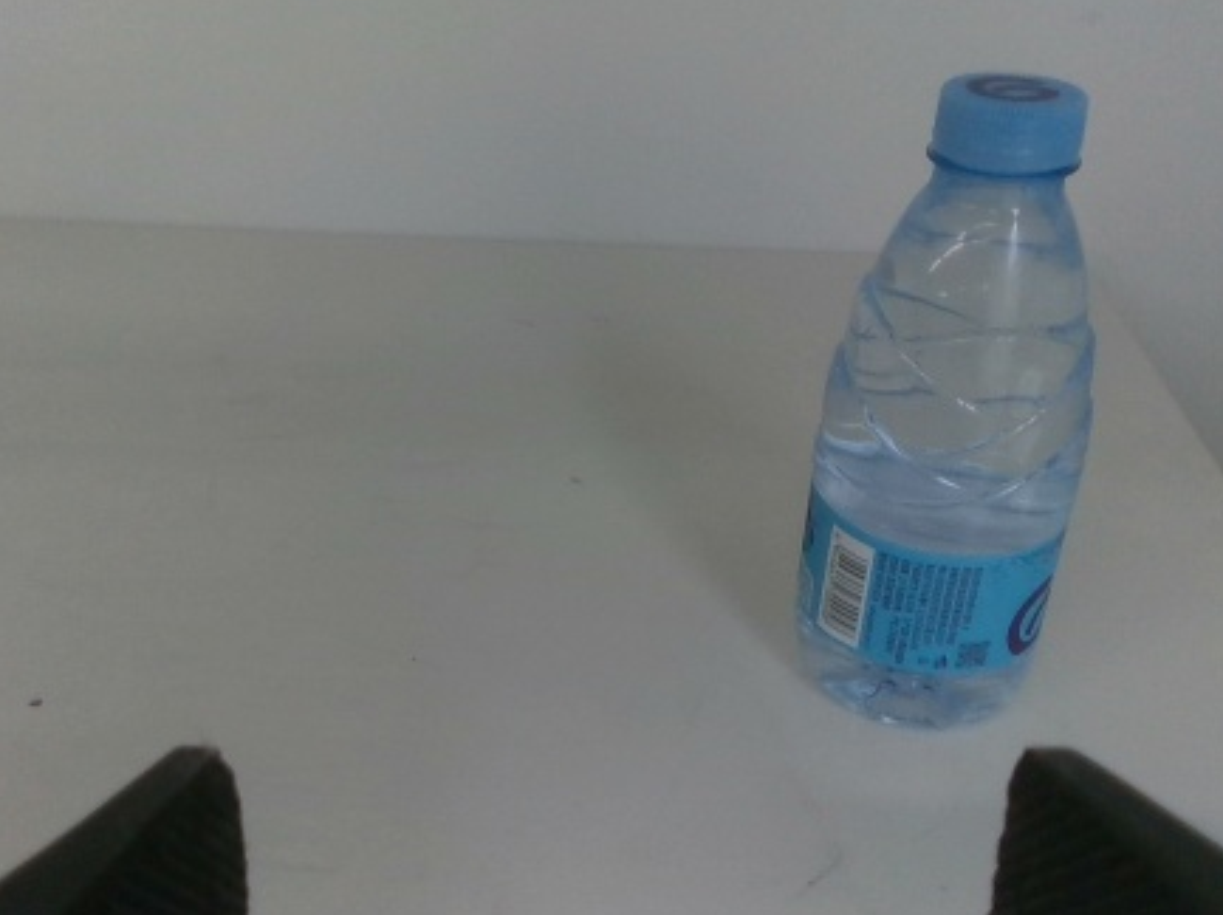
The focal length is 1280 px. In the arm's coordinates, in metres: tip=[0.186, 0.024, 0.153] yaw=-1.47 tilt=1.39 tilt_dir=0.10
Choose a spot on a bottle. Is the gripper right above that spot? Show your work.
Bottle: at (958, 393)
Spot straight below the gripper: below the picture
Offset right in the picture ≈ 0.084 m
Offset up in the picture ≈ 0.178 m
Picture right, in the arm's axes = (cos(yaw), sin(yaw)) = (cos(-1.47), sin(-1.47)) = (0.101, -0.995)
Picture up, in the arm's axes = (-sin(yaw), cos(yaw)) = (0.995, 0.101)
Move = offset right * picture right + offset up * picture up = 0.084 * (0.101, -0.995) + 0.178 * (0.995, 0.101) = (0.186, -0.066) m
Target = tip + move = (0.186, 0.024) + (0.186, -0.066) = (0.372, -0.042) m
Distance to move = sqrt(0.186^2 + (-0.066)^2) = 0.197 m
Lined up (within 0.02 m)? 0.197 >= 0.02, so no
